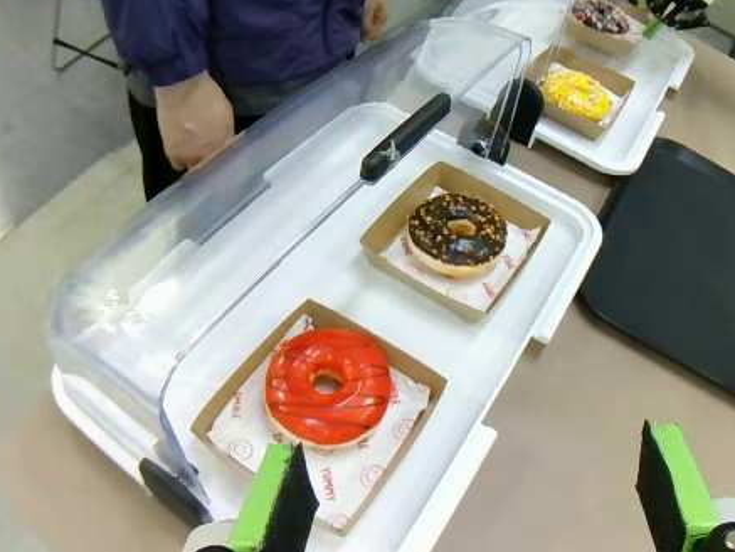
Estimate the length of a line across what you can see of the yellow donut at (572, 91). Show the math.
Real span ≈ 9.1 cm
Opposite edges: (545, 80), (611, 105)
Span in pixels = √((611 − 545)² + (105 − 80)²) = 71 px
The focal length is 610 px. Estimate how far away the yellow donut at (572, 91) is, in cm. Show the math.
Distance from the camera = focal length × real span / span in pixels = 610 × 9.1 / 71 = 78.2 cm
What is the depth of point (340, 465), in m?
0.420
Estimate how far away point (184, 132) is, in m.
0.568
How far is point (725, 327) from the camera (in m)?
0.593
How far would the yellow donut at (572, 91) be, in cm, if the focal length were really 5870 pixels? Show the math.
Distance from the camera = focal length × real span / span in pixels = 5870 × 9.1 / 71 = 752.4 cm
